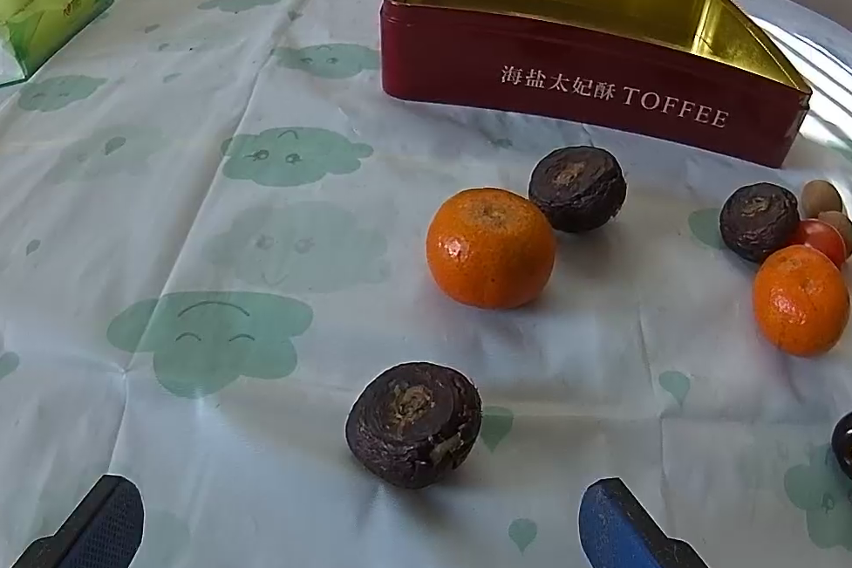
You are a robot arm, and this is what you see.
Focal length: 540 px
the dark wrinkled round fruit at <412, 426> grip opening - 1.3 in
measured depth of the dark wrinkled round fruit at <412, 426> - 5.2 in
